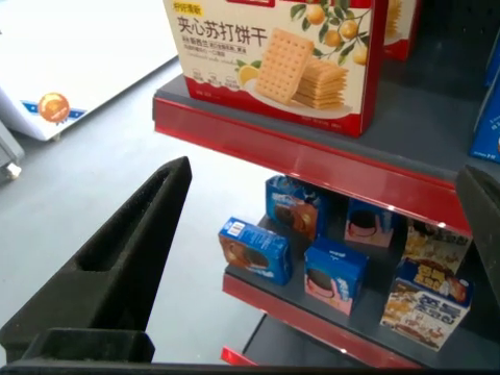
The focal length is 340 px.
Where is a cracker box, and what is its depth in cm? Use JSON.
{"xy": [280, 56], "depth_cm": 30.6}
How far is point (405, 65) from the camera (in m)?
0.435
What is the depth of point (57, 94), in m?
1.691
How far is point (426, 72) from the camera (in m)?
0.422
